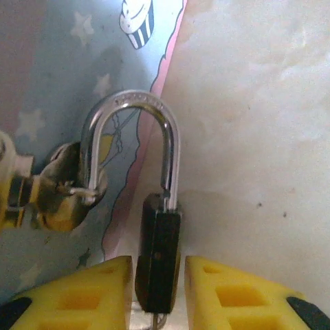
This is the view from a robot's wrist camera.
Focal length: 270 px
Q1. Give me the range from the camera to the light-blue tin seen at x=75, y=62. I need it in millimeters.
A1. Roughly 59mm

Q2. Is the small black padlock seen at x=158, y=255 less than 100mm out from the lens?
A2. Yep

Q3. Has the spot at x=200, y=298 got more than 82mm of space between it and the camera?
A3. Nope

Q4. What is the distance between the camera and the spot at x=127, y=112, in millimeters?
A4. Roughly 84mm

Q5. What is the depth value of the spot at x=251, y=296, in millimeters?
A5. Roughly 71mm

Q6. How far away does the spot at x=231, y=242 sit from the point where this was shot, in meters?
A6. Roughly 0.094m

